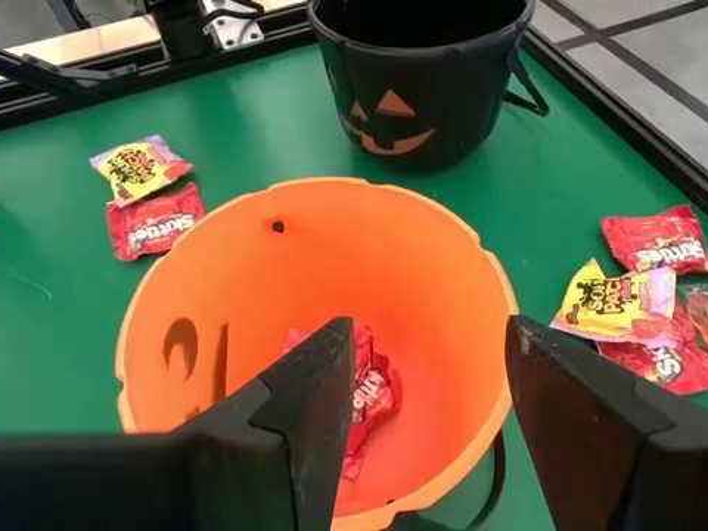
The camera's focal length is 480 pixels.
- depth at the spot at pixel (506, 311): 203mm
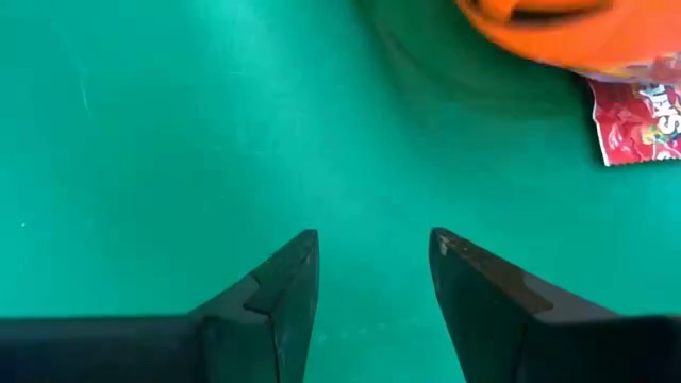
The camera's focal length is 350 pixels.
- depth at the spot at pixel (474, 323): 78mm
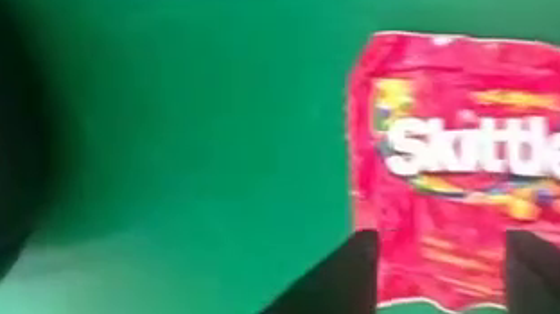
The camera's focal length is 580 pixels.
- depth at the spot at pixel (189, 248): 200mm
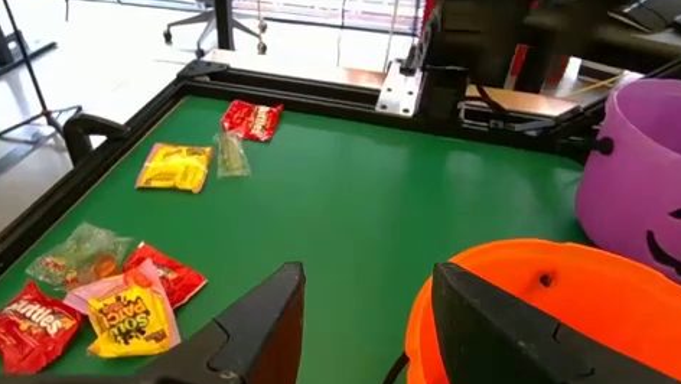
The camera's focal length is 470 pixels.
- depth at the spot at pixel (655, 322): 265mm
